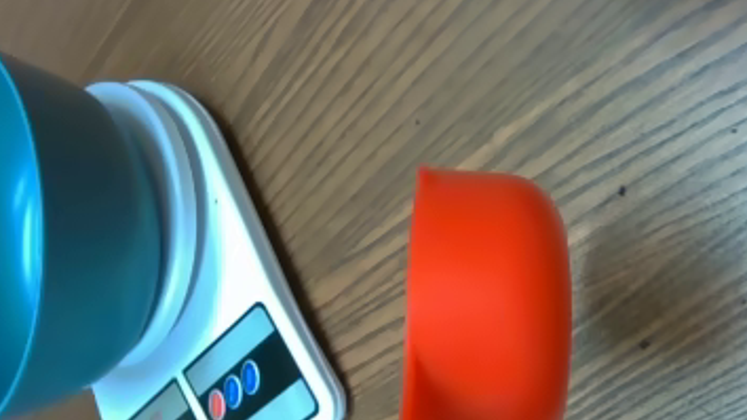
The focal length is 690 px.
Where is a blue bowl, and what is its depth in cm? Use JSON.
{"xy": [17, 193], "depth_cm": 36.3}
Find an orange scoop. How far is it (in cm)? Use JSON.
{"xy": [490, 315], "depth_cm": 11.9}
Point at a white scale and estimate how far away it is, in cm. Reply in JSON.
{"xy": [218, 397], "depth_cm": 31.9}
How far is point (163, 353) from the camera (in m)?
0.34
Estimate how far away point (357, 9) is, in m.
0.29
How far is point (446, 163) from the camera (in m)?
0.27
